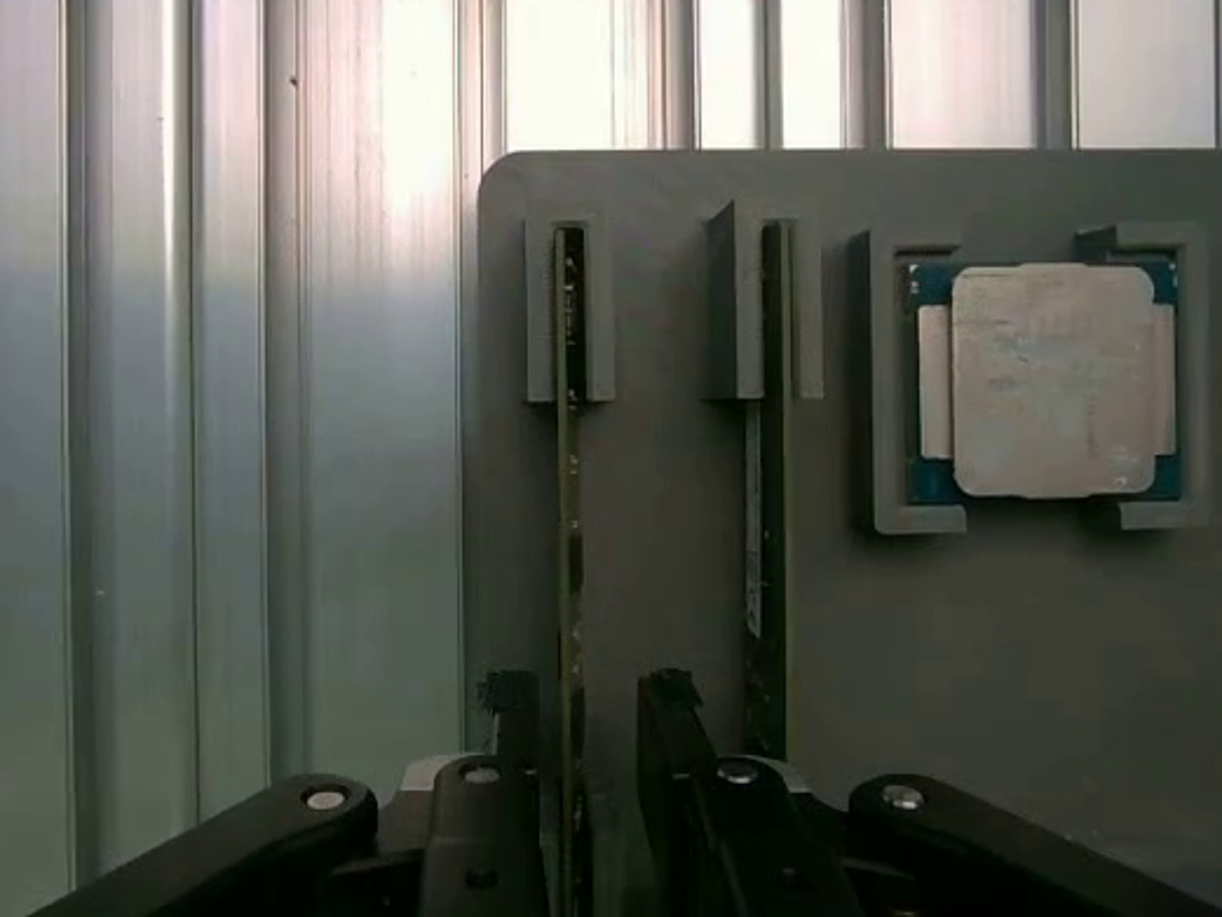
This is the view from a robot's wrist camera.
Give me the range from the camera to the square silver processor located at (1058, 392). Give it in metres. 0.170 metres.
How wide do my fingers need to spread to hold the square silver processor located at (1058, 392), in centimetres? 4.0 centimetres.
